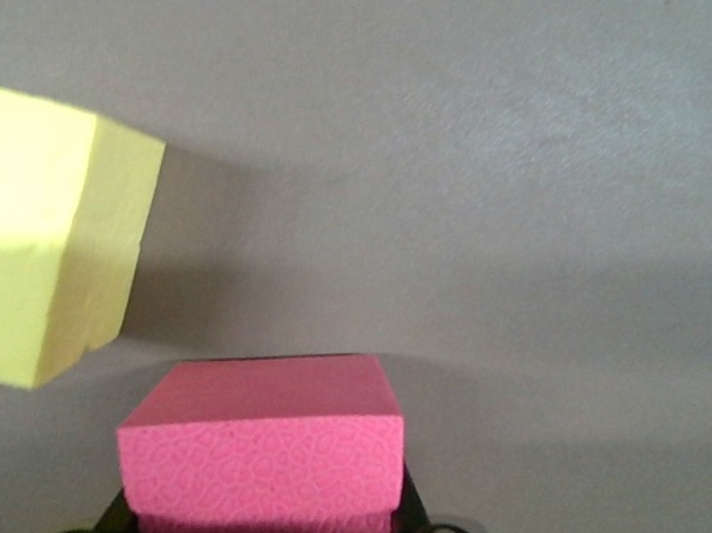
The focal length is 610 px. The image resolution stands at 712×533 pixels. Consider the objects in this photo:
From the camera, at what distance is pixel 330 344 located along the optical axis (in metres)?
0.190

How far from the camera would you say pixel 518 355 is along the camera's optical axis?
7.65 inches

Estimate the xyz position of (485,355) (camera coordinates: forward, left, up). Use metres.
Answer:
(0.194, -0.040, -0.028)

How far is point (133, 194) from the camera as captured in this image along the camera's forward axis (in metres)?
0.164

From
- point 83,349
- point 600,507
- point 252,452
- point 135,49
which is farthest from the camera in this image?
point 600,507

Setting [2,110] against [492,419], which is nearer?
[2,110]

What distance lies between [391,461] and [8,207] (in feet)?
0.316

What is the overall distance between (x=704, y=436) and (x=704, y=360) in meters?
0.025

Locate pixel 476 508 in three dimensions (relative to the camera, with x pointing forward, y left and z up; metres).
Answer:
(0.198, -0.038, -0.078)

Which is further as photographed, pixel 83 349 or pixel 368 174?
pixel 368 174

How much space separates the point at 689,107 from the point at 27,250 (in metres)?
0.190

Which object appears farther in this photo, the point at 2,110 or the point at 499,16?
the point at 499,16

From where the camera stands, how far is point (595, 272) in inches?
7.62

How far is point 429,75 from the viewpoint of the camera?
0.608ft

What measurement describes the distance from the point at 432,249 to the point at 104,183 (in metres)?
0.099

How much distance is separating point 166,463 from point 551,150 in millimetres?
142

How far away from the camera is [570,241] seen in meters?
0.192

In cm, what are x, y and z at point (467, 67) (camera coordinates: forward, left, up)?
(18.6, -3.4, 6.0)

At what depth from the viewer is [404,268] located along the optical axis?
190mm

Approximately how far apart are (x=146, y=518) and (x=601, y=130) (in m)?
0.165

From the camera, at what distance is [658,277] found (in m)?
0.195

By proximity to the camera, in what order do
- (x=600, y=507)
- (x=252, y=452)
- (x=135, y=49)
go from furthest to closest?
(x=600, y=507)
(x=135, y=49)
(x=252, y=452)

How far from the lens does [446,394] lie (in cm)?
19.4
